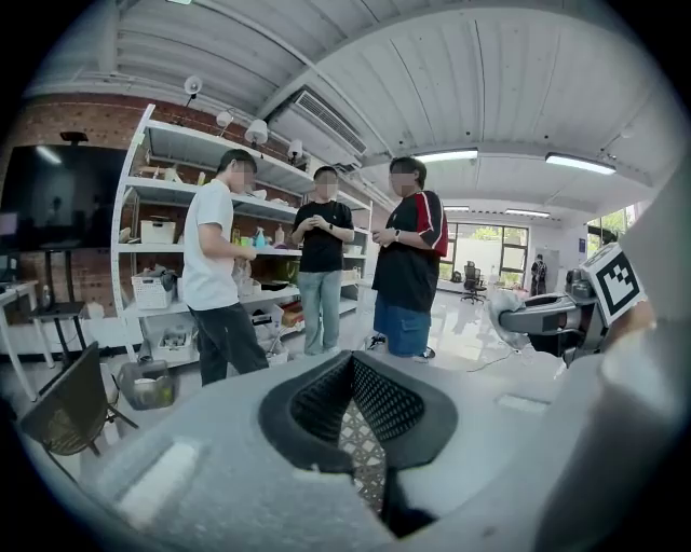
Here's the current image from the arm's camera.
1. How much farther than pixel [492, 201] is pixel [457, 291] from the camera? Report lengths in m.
Estimated 1.92 m.
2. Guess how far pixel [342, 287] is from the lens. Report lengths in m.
That's 3.07 m.
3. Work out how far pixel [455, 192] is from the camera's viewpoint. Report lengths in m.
That's 3.42 m.
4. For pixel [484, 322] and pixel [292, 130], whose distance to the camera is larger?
Pixel [484, 322] is further away.
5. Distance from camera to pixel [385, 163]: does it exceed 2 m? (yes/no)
yes
